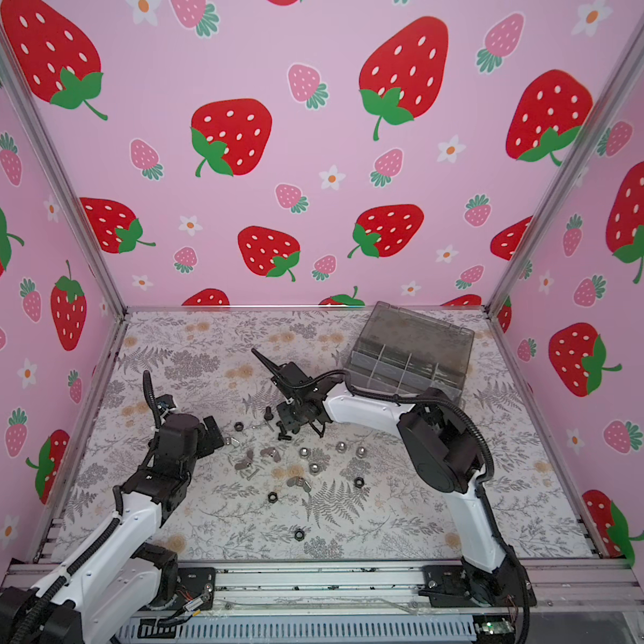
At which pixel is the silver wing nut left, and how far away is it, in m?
(244, 462), 0.906 m
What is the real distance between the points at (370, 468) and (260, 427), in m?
0.282
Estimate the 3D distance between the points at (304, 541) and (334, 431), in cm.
26.4
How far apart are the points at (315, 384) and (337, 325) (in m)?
0.459
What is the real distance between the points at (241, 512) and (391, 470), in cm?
35.2
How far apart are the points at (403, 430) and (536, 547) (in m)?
0.528
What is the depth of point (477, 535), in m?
0.614
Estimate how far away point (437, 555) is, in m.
0.797
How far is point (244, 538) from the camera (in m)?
0.817
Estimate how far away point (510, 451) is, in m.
0.942
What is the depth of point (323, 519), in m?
0.839
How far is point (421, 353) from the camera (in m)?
1.122
